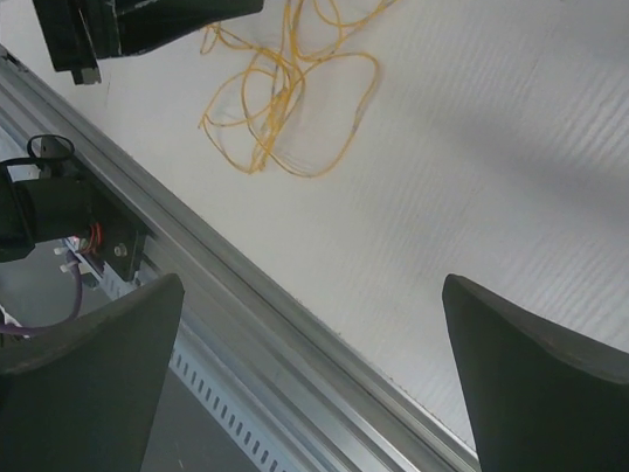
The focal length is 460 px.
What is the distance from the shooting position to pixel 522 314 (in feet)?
0.352

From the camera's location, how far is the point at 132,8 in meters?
0.187

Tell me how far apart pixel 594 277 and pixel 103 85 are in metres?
0.427

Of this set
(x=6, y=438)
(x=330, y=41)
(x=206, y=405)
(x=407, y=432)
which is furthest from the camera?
(x=206, y=405)

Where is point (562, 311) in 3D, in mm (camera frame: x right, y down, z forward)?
(120, 37, 220)

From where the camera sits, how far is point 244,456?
0.400 metres

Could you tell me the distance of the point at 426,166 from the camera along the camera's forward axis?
248 mm

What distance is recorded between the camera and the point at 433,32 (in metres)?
0.232

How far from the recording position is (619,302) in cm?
20.5

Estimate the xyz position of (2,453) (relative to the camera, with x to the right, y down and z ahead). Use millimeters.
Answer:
(-45, 32, 66)

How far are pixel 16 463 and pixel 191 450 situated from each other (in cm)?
43.2

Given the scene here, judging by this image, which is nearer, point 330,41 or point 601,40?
point 601,40

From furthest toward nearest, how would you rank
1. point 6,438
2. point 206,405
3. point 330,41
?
point 206,405 → point 330,41 → point 6,438

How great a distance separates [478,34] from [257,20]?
0.149 metres

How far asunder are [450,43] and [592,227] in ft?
0.366

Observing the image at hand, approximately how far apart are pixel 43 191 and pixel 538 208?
418 mm

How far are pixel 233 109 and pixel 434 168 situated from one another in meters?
0.159

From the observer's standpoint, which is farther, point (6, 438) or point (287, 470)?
point (287, 470)

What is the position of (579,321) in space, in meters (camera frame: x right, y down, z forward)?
(0.126, 0.041, 0.216)

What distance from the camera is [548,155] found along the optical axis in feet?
0.692

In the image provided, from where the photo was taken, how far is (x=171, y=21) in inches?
8.08

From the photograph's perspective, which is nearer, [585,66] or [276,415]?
[585,66]

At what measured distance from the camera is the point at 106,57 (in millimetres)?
189
